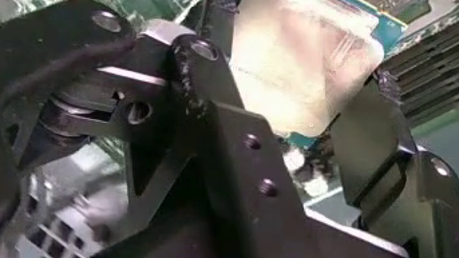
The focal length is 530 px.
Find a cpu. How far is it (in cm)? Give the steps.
Location: (301, 59)
Endpoints: (234, 16), (359, 89)
Span in the image = sqrt((359 - 234)**2 + (89 - 16)**2) = 145 px
Real span ~ 3.9 cm
Distance from the camera = focal length * real span / span in the image = 530 * 3.9 / 145 = 14.3 cm
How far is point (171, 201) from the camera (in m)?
0.093
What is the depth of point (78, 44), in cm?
9.2
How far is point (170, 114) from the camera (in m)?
0.105
